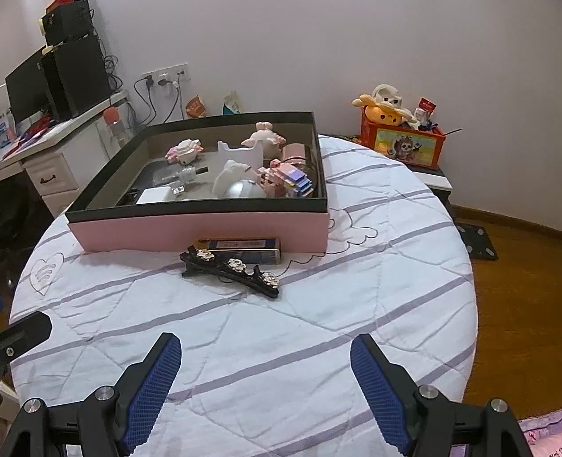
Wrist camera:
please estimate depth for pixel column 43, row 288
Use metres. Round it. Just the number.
0.23
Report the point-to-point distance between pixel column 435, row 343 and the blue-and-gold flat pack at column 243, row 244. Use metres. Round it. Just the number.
0.18
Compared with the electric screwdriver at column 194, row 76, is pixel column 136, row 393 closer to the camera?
Not in frame.
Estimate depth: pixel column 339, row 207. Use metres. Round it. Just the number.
0.30
